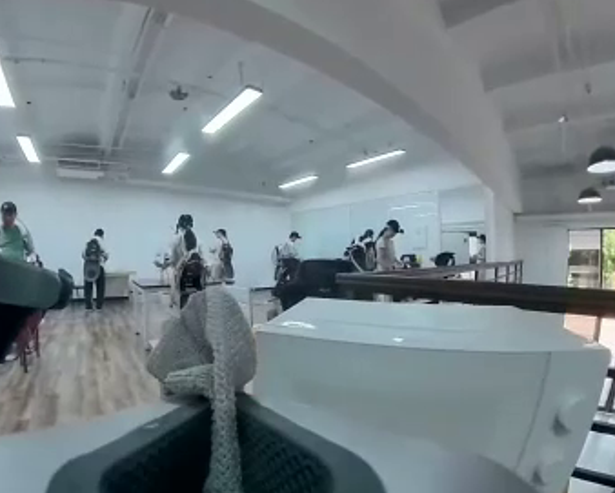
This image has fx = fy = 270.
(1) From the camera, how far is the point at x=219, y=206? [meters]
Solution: 5.832 m
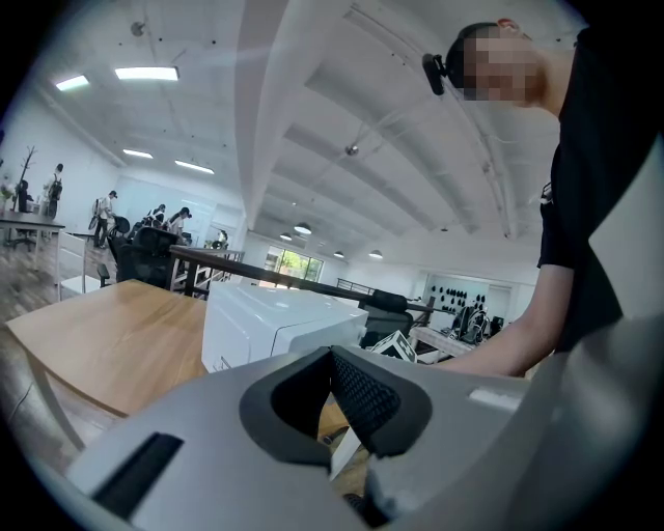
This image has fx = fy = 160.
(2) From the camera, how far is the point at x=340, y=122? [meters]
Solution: 2.267 m
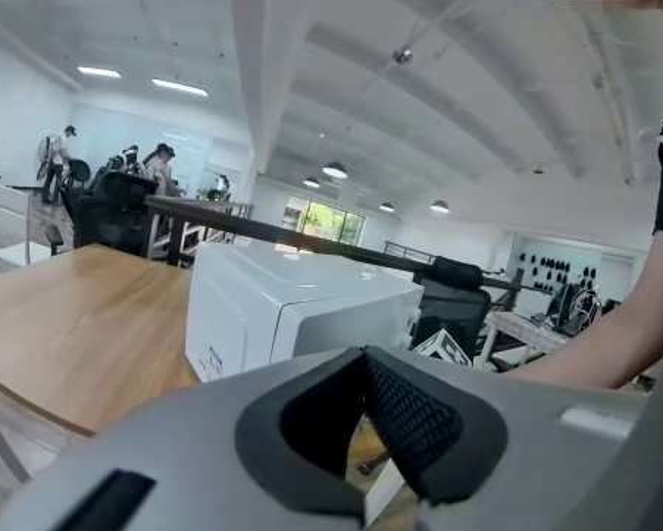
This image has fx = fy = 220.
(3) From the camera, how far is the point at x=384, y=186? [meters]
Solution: 5.621 m
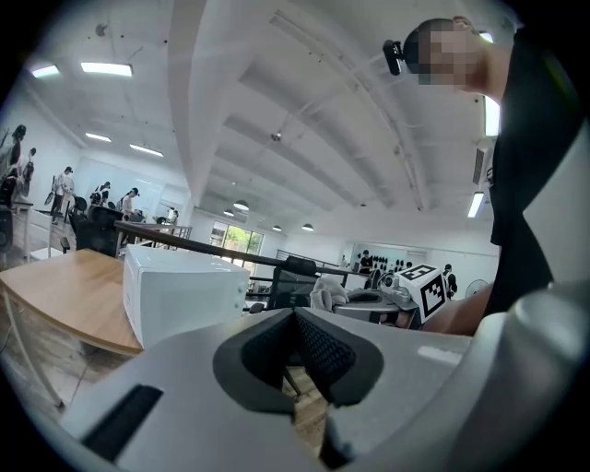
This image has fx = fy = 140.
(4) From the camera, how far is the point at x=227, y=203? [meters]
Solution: 5.638 m
